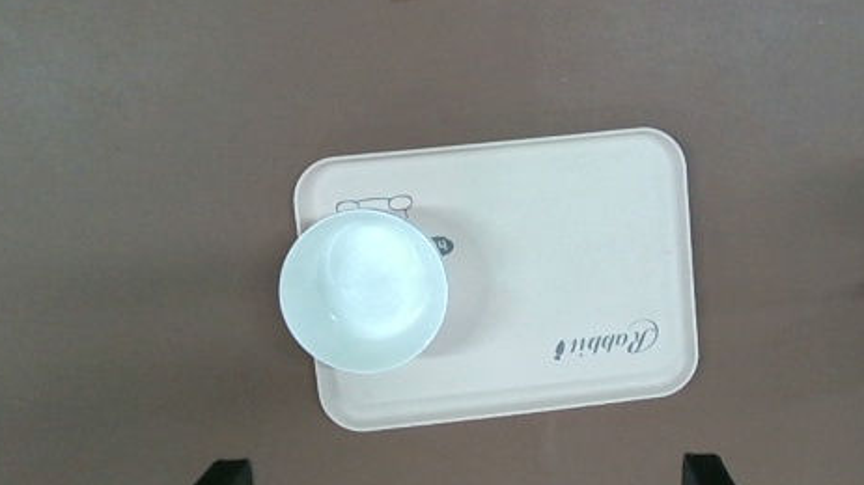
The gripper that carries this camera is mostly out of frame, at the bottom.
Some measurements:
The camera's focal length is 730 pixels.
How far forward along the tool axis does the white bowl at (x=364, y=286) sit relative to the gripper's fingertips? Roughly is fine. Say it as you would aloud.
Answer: Thirty-nine centimetres.
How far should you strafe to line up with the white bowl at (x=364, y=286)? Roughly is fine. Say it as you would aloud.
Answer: Left: eleven centimetres.
